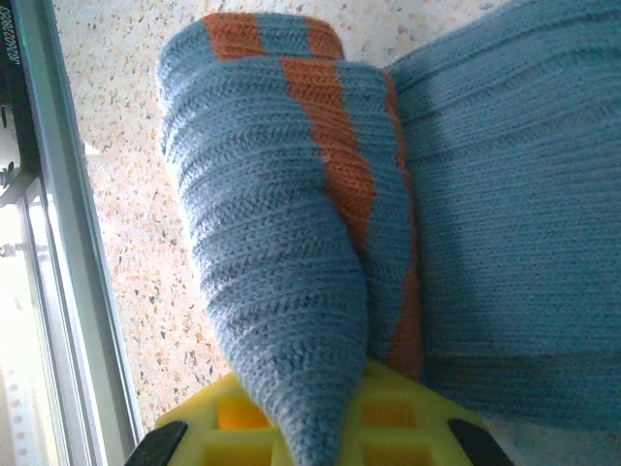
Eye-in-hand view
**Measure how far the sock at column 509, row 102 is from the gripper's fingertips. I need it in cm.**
7.5

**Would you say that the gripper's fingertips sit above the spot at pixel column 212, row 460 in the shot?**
yes

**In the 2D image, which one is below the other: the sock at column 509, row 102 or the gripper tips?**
the gripper tips

